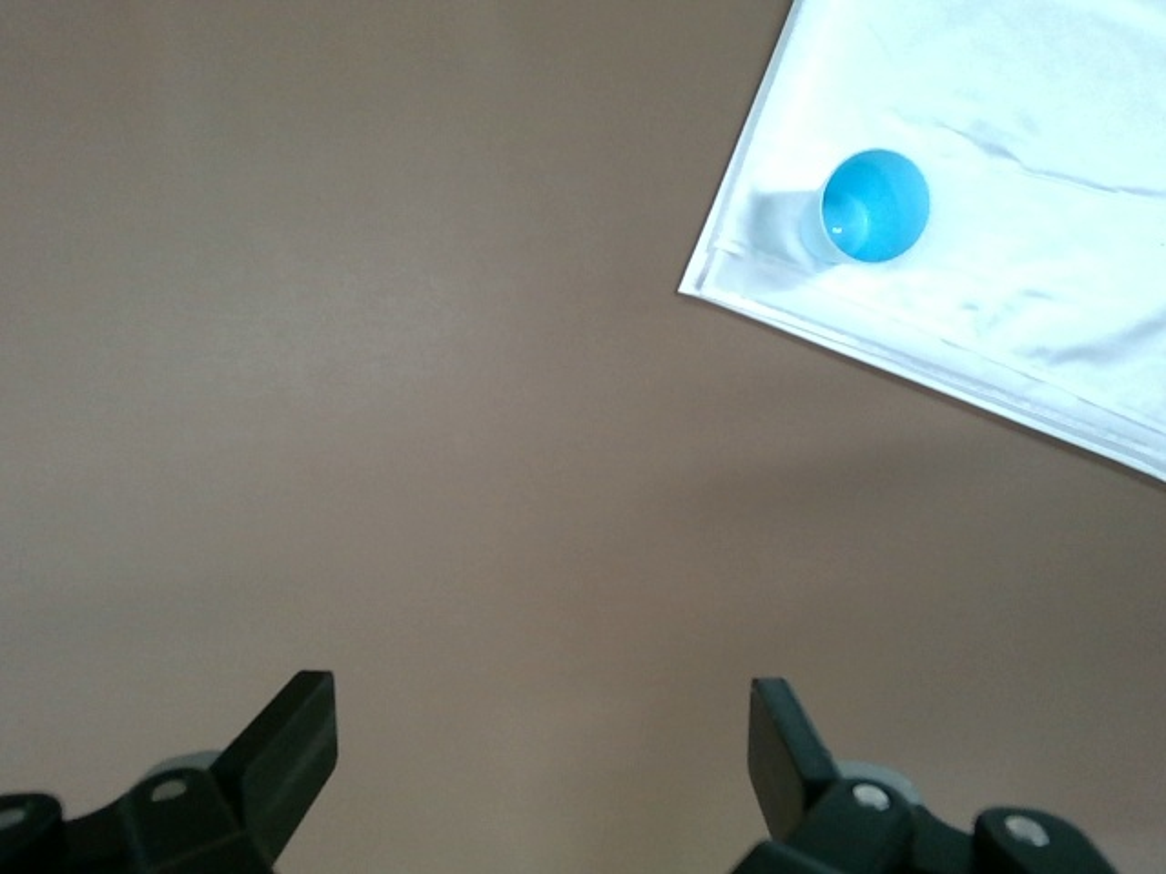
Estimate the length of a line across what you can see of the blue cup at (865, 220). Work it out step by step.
True span ≈ 7.9 cm
Opposite edges: (865, 152), (865, 261)
Apparent span = 261 - 152 = 109 px
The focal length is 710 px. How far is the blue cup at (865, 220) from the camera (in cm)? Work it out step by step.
Distance from the camera = focal length × true span / apparent span = 710 × 7.9 / 109 = 51.5 cm
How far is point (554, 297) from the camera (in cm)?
57.1
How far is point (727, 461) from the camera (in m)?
0.59
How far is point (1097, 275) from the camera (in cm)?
55.9
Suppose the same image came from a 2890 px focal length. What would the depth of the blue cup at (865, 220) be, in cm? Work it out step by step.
Distance from the camera = focal length × true span / apparent span = 2890 × 7.9 / 109 = 209.5 cm
